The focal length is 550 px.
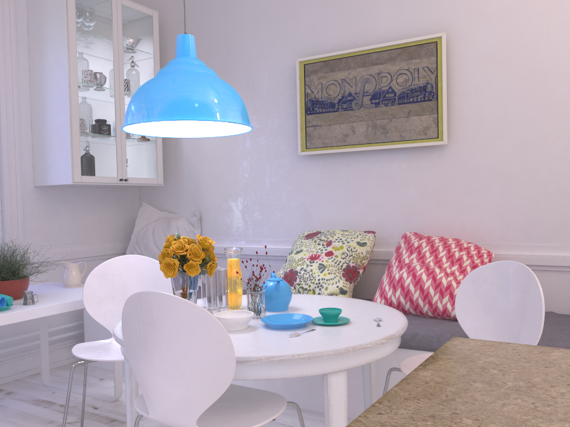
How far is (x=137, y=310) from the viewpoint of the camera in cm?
161

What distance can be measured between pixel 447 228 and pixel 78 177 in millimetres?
2309

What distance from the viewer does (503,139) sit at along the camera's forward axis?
9.95 ft

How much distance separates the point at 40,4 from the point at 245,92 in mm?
1439

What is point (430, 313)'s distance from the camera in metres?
2.76

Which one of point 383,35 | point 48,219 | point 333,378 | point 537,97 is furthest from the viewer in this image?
point 48,219

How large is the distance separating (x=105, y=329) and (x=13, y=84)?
1705mm

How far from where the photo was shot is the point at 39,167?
144 inches

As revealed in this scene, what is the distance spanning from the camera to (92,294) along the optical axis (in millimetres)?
2642

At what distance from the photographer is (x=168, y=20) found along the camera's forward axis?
14.0ft

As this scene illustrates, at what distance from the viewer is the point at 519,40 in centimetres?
298

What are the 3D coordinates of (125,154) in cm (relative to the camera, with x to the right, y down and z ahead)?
(-112, -41, 386)

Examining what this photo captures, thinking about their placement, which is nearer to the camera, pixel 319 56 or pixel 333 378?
pixel 333 378

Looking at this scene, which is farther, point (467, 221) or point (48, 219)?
point (48, 219)

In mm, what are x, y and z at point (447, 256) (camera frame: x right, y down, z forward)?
(853, 227, 2896)

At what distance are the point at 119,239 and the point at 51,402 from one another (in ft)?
4.94

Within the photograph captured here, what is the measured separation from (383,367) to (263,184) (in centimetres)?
167

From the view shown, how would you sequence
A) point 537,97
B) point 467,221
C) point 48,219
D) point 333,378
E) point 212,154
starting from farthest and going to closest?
point 212,154 > point 48,219 > point 467,221 > point 537,97 > point 333,378

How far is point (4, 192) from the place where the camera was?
3514 mm

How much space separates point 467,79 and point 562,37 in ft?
1.66

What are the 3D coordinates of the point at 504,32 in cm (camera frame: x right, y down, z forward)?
(119, -99, 302)

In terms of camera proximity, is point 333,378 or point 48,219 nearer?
point 333,378

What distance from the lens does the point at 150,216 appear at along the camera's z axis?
4281mm
